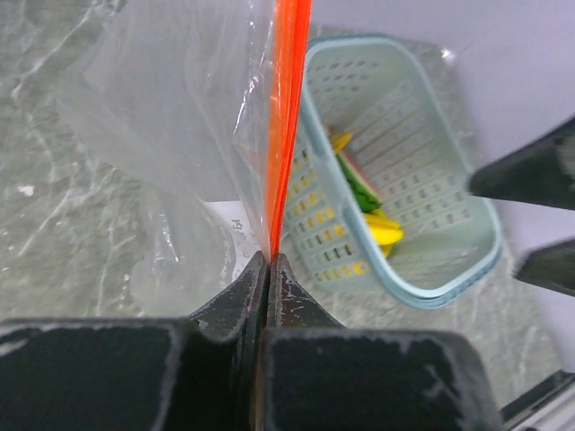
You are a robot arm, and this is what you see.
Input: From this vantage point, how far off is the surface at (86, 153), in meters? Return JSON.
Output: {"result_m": 0.399}
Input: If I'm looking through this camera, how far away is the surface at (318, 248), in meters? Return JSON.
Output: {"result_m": 0.421}
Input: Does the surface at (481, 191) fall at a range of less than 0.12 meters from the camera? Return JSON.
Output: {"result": false}
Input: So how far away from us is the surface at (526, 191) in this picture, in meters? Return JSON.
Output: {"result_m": 0.207}
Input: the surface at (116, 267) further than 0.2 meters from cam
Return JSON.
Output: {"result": true}
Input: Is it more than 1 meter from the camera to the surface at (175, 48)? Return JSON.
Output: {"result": false}
